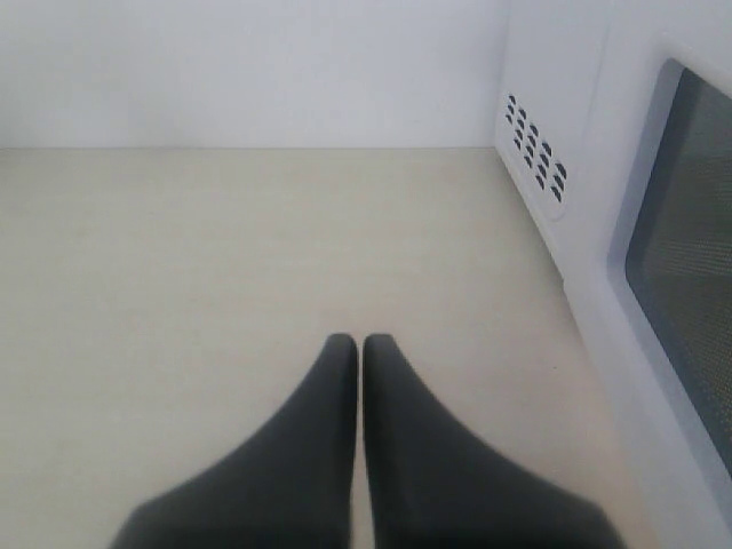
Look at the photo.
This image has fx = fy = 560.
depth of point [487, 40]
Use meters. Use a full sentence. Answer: The distance from the camera to point [487, 40] is 0.545 m.
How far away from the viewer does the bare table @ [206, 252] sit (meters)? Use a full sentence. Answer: The depth at the bare table @ [206, 252] is 0.452 m.
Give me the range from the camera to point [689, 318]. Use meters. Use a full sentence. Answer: From the lens, point [689, 318] is about 0.269 m away.
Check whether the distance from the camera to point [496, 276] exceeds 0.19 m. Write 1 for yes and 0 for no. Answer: 1
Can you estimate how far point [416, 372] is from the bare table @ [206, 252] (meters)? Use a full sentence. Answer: The bare table @ [206, 252] and point [416, 372] sit about 0.206 m from each other.
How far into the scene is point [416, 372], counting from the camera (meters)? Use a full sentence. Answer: Point [416, 372] has a depth from the camera of 0.342 m.
